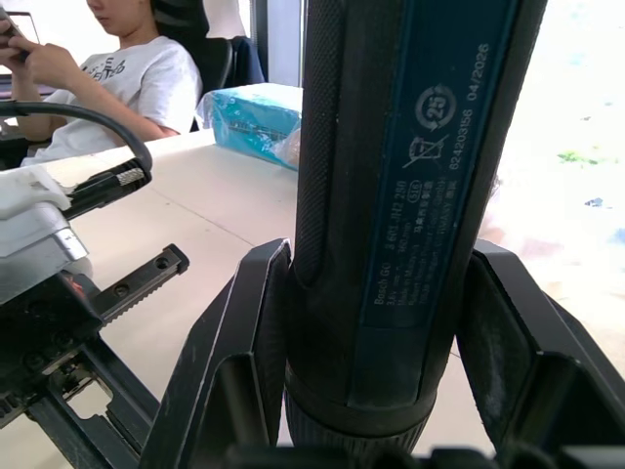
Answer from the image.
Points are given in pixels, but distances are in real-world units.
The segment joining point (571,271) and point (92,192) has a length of 37 centimetres.
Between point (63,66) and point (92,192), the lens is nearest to point (92,192).
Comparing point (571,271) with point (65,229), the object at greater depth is point (571,271).
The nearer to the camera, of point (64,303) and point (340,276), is point (340,276).
